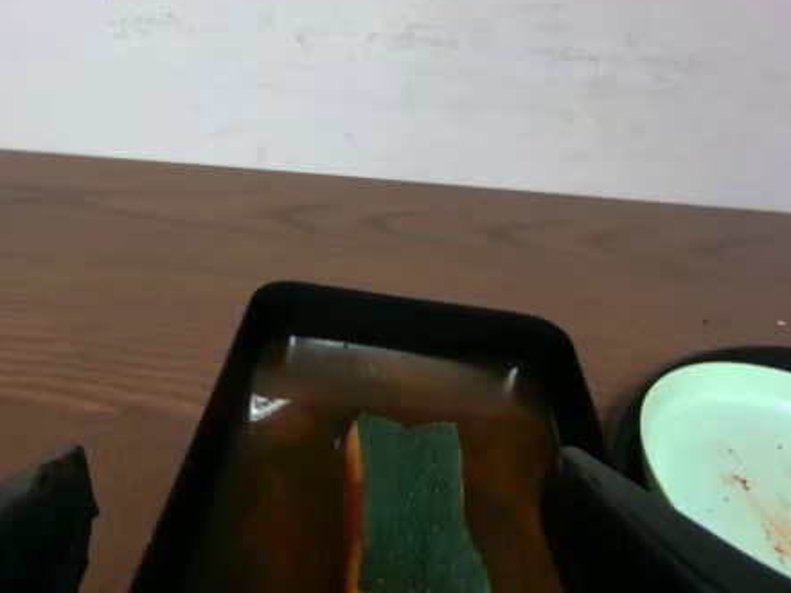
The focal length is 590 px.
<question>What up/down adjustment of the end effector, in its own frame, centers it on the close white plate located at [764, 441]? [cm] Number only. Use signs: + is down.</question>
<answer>15</answer>
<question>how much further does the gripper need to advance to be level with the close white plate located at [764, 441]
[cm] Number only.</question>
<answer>18</answer>
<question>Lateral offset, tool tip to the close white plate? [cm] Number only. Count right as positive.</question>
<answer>25</answer>
